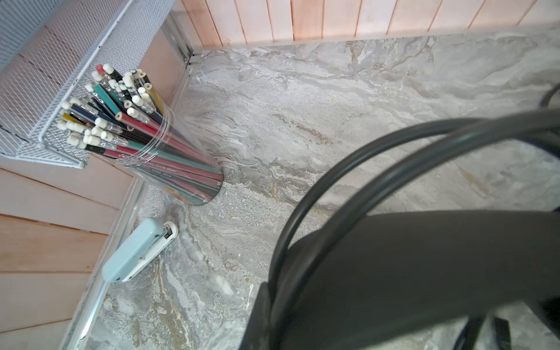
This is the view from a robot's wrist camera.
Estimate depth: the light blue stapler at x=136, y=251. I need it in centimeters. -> 27.4 cm
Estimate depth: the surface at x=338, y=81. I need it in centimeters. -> 37.2 cm
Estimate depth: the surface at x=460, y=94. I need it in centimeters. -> 31.8 cm
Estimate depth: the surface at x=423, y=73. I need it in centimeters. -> 34.5 cm
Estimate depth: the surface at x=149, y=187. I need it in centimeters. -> 36.4 cm
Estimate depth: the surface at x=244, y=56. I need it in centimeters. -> 44.9 cm
